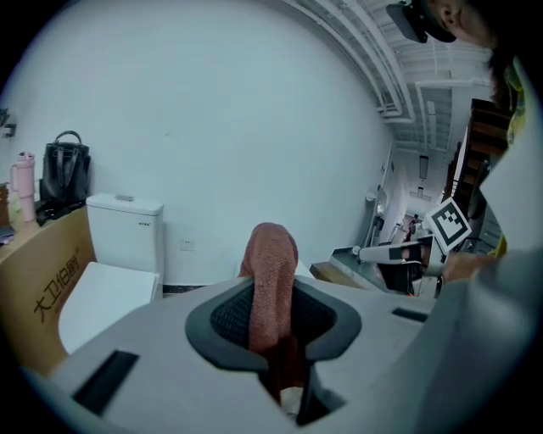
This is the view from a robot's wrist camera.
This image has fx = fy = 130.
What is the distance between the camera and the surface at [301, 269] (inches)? 30.5 inches.
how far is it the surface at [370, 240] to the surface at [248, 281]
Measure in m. 1.992 metres.
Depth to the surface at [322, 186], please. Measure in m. 1.100 metres.
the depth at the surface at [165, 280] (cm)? 67.9 centimetres.
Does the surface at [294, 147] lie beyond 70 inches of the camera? No.
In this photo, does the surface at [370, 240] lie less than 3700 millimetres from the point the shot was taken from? Yes.
